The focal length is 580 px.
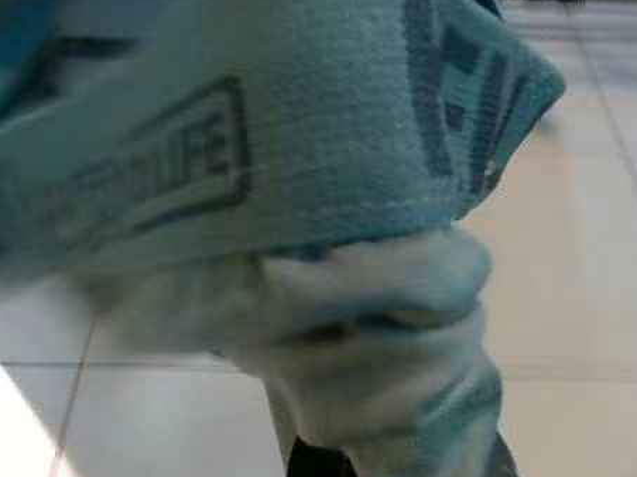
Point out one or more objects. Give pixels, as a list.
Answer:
- printed waistband [211,139]

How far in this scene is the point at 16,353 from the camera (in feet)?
3.191

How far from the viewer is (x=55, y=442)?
89.1 cm

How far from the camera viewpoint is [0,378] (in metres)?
0.948

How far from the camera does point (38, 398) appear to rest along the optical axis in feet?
3.052

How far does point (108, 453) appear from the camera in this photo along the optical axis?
88.2 centimetres
